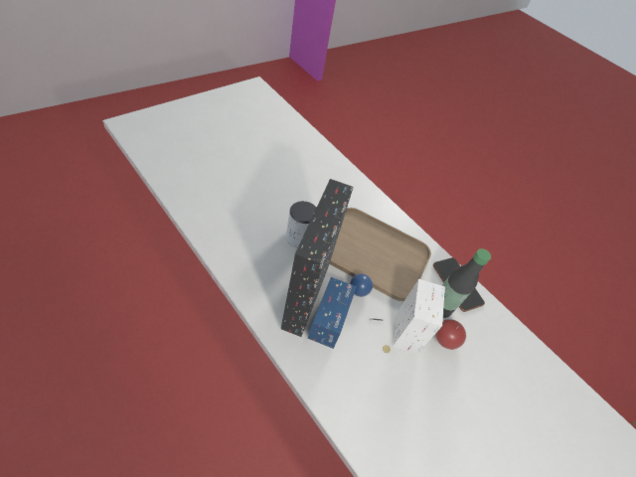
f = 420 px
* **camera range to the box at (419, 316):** 85.2 cm
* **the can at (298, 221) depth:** 101.1 cm
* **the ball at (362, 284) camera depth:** 99.3 cm
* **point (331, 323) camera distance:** 88.8 cm
